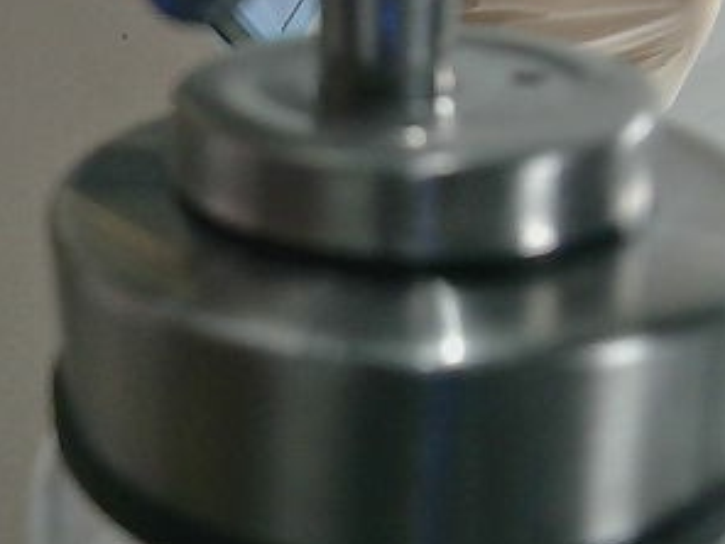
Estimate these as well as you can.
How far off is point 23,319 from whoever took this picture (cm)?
39.0 centimeters
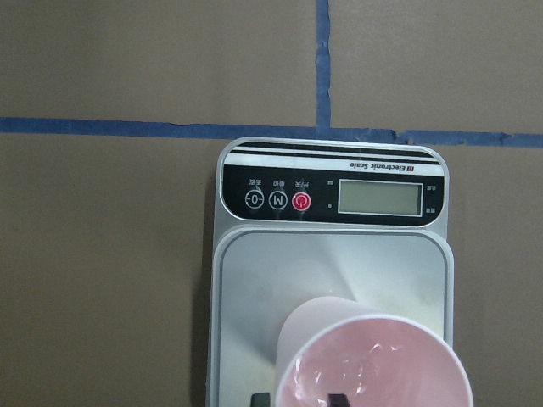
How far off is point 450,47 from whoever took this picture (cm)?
27.4 centimeters
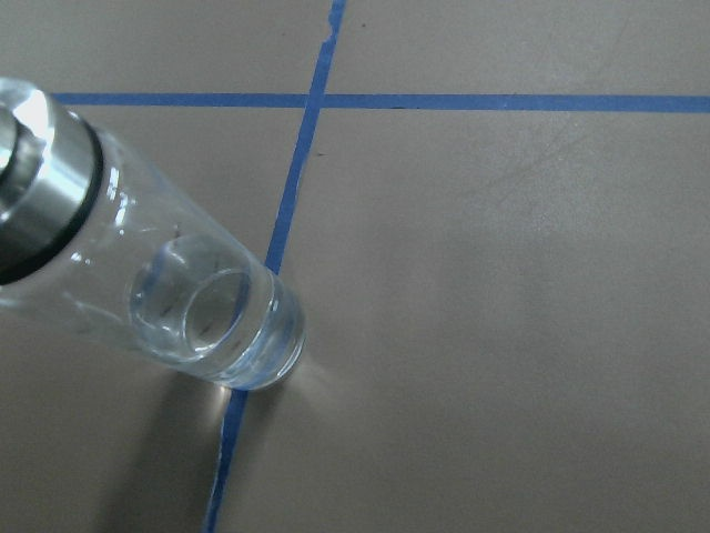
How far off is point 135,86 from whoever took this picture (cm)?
35.7 centimeters
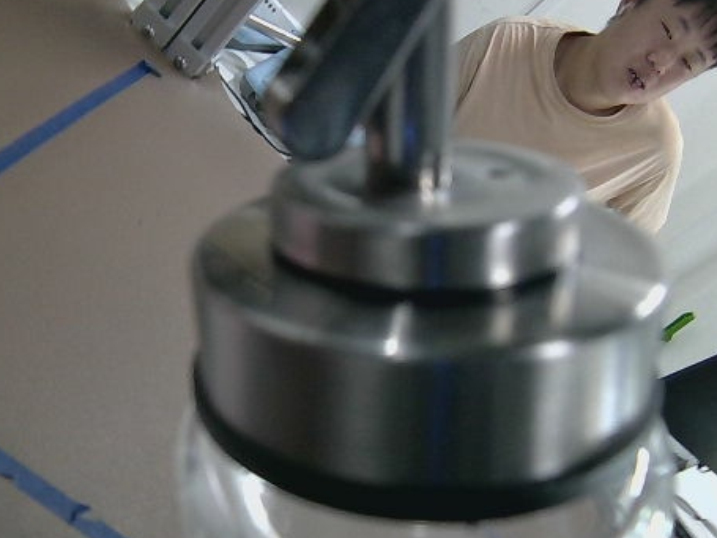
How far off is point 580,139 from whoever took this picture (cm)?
132.6 centimeters
